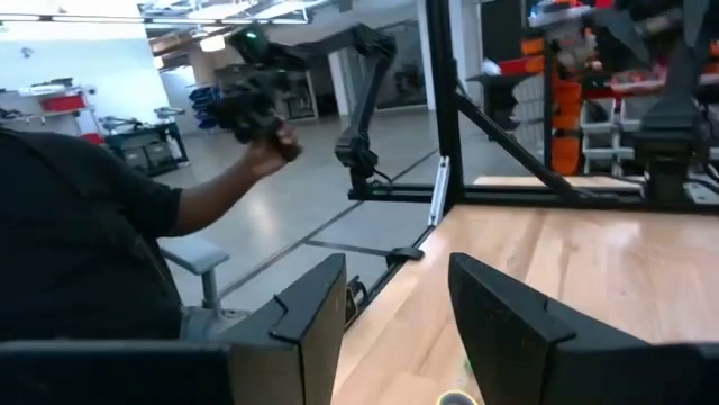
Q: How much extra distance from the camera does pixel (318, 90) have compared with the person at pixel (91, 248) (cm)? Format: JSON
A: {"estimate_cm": 556.8}
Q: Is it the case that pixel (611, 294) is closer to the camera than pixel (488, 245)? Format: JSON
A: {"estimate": true}
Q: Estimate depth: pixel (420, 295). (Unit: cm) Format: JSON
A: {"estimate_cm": 50.1}
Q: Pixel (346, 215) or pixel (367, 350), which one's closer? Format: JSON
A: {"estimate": "pixel (367, 350)"}
